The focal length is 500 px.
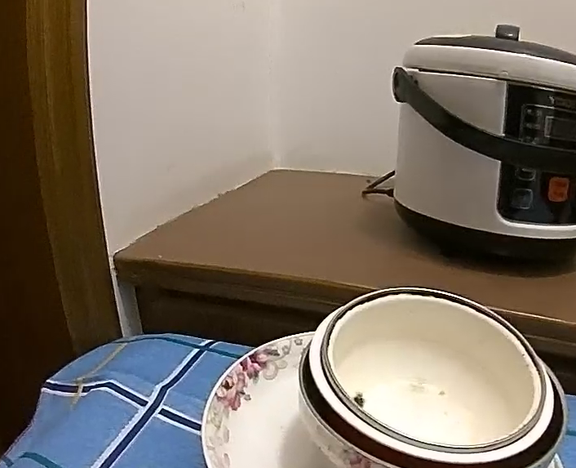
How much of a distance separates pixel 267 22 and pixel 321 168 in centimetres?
24.8

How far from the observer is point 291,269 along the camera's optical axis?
1.382 ft

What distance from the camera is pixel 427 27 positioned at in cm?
67.2

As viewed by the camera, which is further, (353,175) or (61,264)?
(353,175)

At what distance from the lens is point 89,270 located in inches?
16.58

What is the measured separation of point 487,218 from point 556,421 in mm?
239

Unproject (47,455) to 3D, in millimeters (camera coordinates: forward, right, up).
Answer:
(264, -153, -129)

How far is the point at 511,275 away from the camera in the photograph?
0.412 m

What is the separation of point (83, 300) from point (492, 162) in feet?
1.205

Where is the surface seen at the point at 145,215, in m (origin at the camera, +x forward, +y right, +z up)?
(0.507, -0.147, 0.023)

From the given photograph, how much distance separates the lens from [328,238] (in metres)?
0.494

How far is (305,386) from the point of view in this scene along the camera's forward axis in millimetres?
208

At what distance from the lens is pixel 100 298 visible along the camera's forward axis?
17.21 inches

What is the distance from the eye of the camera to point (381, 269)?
1.389ft

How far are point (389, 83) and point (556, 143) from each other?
1.247 ft

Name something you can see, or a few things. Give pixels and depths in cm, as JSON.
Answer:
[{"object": "rice cooker", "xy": [503, 176], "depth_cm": 38.7}, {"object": "brown wooden counter", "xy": [281, 241], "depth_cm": 48.9}]

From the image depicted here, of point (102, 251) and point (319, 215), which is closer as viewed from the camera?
point (102, 251)

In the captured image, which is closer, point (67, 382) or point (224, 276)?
point (67, 382)
